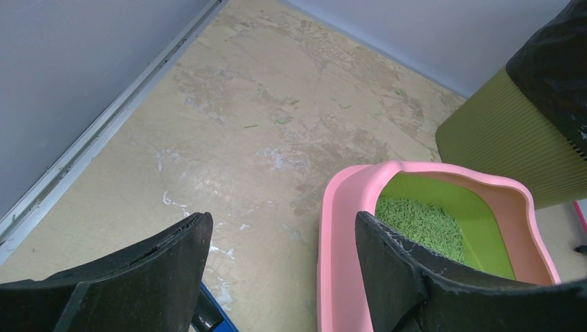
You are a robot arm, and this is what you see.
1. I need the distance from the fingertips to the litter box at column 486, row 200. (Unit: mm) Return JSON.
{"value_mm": 372}
